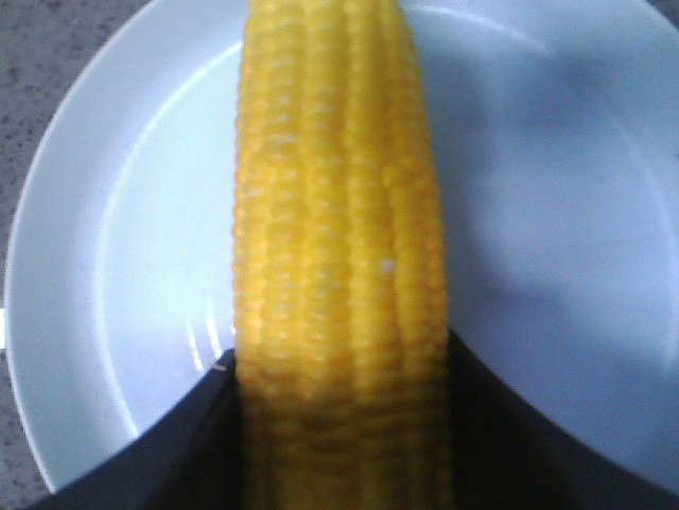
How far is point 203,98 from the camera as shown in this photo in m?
0.148

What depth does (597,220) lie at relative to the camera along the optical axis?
127mm

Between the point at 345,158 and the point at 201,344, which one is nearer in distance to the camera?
the point at 345,158

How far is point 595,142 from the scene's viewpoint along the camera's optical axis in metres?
0.129

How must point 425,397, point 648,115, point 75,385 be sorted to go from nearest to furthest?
point 425,397 < point 648,115 < point 75,385

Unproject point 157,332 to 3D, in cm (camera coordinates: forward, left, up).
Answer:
(15.0, 5.1, -2.5)

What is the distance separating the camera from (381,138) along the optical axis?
0.099 metres

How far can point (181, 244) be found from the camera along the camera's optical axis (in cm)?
15.0

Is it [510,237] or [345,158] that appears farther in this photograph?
[510,237]

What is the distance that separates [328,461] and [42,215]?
10.4cm

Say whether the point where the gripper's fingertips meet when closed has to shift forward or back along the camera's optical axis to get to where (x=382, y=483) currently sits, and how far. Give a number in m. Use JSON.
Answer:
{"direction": "back", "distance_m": 0.026}

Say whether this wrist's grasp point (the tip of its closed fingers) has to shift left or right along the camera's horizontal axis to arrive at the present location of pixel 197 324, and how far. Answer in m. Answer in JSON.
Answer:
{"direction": "left", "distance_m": 0.042}

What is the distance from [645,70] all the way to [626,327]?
0.060 metres

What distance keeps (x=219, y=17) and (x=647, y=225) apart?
0.389ft

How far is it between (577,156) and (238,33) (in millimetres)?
94

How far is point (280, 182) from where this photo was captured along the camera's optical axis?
0.098 meters

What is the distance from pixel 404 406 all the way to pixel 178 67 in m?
0.107

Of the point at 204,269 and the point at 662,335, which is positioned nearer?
the point at 662,335

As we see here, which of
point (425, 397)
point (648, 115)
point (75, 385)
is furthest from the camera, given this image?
point (75, 385)

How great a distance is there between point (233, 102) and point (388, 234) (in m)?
0.074

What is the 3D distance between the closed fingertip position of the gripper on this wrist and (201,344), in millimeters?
52

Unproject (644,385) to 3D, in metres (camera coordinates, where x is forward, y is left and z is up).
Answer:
(0.127, -0.074, -0.034)

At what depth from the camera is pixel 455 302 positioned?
13.4 cm

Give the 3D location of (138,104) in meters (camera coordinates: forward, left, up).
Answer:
(0.145, 0.055, 0.038)

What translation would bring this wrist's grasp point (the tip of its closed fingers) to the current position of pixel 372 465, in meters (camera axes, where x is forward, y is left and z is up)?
(-0.026, -0.003, -0.006)

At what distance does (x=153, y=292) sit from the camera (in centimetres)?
15.1

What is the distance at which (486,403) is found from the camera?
8.9cm
